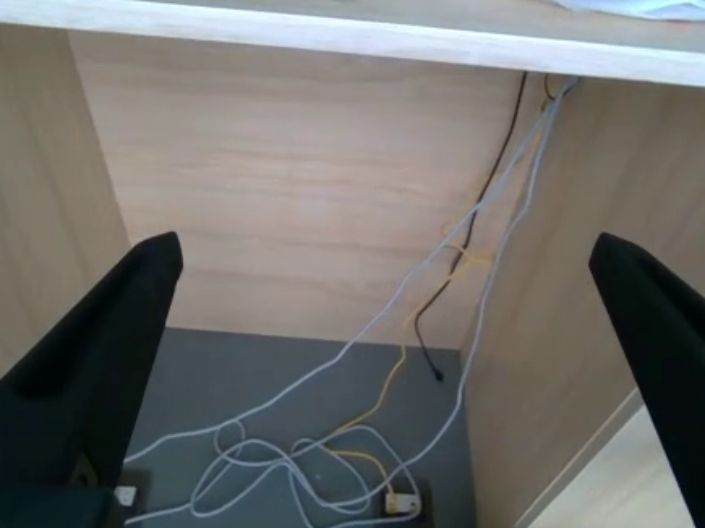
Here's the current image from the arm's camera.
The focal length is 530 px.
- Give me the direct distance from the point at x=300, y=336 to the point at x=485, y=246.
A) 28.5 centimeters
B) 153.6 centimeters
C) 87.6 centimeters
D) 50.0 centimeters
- D)
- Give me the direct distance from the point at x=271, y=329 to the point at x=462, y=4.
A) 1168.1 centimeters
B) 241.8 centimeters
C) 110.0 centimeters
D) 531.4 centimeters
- C)
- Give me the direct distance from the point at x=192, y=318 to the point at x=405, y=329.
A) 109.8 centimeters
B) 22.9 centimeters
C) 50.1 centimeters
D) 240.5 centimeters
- C)
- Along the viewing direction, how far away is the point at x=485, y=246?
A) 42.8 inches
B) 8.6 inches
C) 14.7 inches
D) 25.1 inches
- A)
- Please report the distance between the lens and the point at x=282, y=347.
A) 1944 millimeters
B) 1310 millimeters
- B)
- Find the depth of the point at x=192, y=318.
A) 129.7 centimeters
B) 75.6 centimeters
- A)
